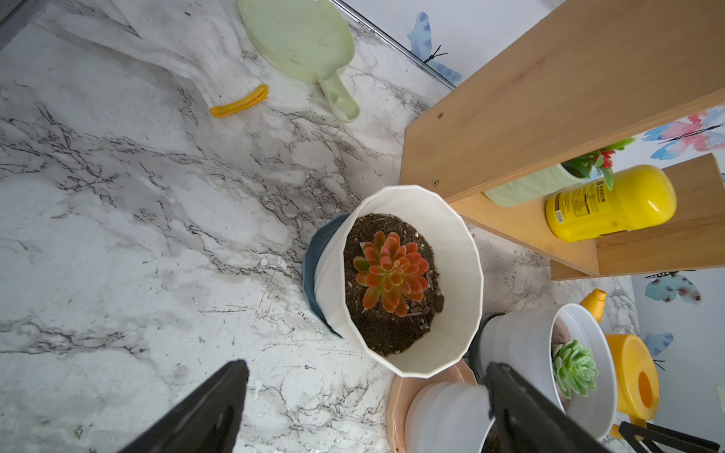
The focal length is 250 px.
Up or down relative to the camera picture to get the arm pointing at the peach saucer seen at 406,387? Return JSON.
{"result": "down"}

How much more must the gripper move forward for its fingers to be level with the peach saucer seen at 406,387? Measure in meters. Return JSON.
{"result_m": 0.13}

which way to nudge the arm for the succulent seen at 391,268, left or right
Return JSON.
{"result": "right"}

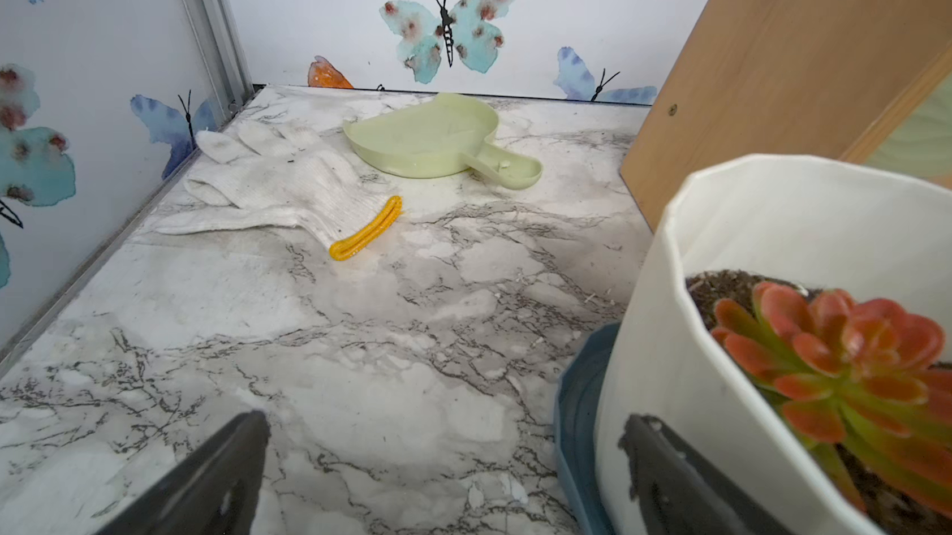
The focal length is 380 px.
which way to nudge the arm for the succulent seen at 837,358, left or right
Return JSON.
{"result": "right"}

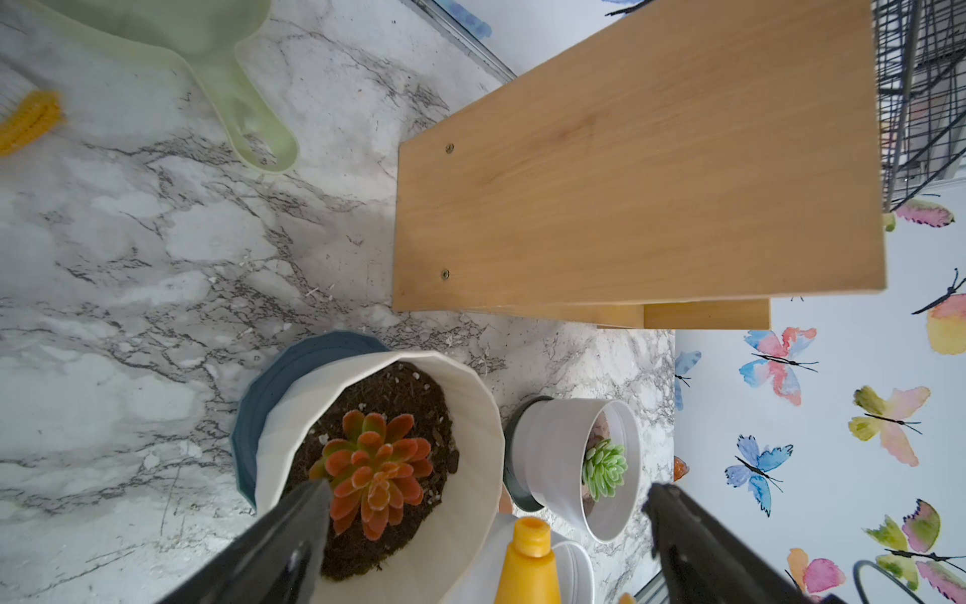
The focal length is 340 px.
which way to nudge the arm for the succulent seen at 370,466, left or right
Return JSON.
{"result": "left"}

